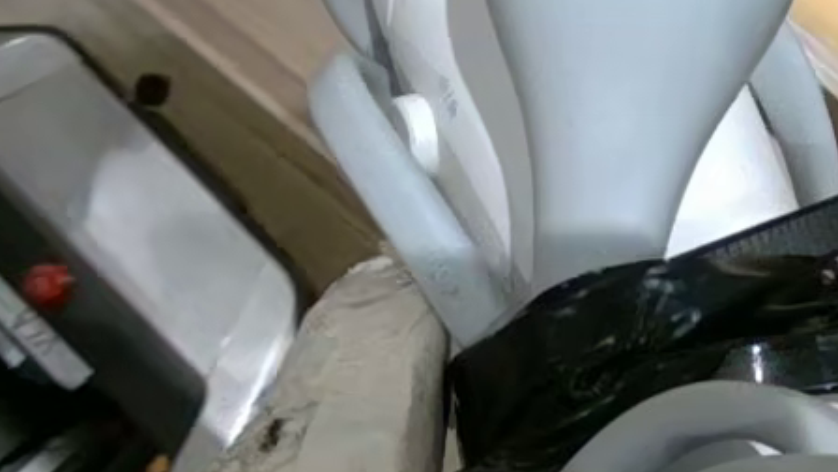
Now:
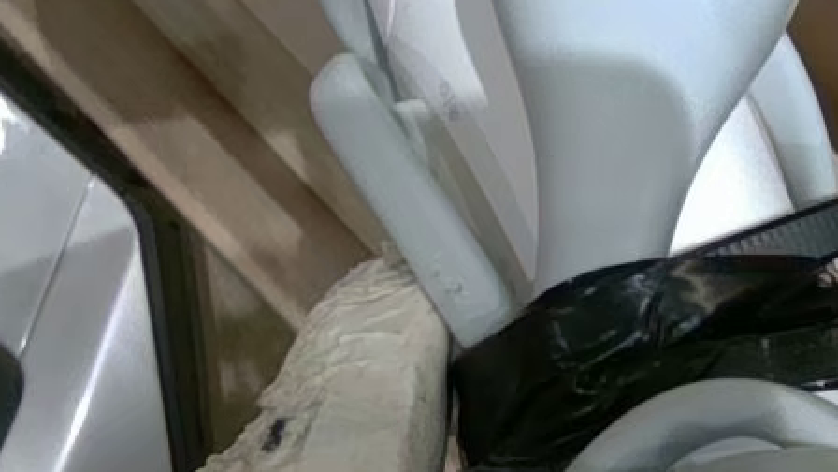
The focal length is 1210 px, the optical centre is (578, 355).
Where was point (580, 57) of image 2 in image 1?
moved
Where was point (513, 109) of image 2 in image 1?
moved
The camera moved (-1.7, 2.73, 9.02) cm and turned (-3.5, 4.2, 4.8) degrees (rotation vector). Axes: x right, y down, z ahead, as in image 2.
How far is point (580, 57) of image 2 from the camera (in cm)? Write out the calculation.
In image 1: it moved, so can't triangulate
Depth by eye: about 10.9 cm
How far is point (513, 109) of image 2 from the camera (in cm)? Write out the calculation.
In image 1: it moved, so can't triangulate
Depth by eye: about 11.8 cm
